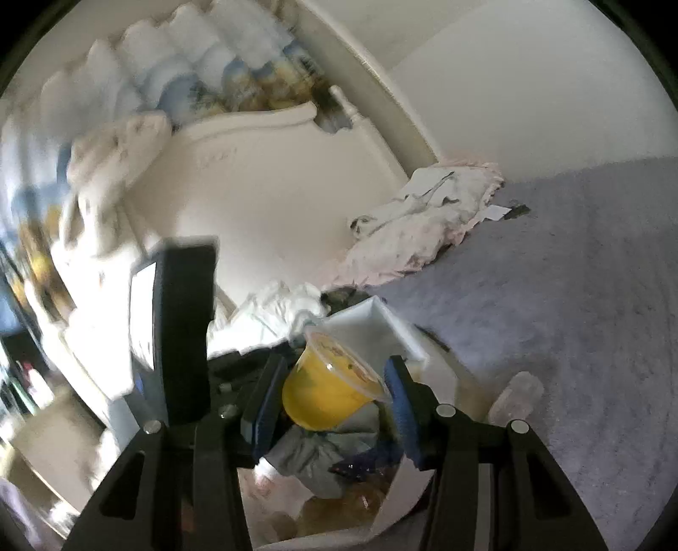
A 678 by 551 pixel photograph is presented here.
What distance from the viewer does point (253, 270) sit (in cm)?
74.0

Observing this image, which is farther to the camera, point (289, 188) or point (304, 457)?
point (289, 188)

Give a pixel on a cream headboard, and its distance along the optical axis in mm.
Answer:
[271, 178], 767 mm

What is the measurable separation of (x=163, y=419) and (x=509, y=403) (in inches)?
12.07

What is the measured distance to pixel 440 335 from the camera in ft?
1.301

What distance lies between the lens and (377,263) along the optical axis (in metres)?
0.697

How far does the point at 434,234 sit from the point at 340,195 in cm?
41.6

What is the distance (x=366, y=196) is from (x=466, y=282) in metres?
0.601

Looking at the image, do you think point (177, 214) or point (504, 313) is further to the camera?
point (177, 214)

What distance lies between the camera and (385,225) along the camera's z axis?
71.6 centimetres

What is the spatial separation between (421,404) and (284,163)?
873 mm

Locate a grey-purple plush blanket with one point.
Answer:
[572, 288]

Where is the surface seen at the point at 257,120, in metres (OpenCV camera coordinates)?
(-0.265, -0.599, 0.732)

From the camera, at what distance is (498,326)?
0.328 m

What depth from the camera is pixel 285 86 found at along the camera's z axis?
0.829 metres

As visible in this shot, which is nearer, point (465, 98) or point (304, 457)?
point (304, 457)

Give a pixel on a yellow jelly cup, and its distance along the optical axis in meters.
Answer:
[329,390], 0.117 meters

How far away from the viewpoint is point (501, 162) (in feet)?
2.427

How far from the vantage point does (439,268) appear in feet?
1.926

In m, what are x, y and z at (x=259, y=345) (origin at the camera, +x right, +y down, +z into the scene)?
(-0.157, 0.105, 0.528)
